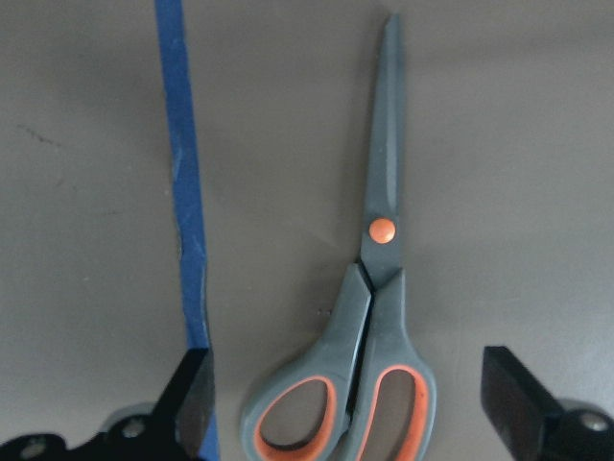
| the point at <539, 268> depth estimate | 19 centimetres. |
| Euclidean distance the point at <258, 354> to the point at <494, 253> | 11 centimetres. |
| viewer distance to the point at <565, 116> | 18 centimetres. |
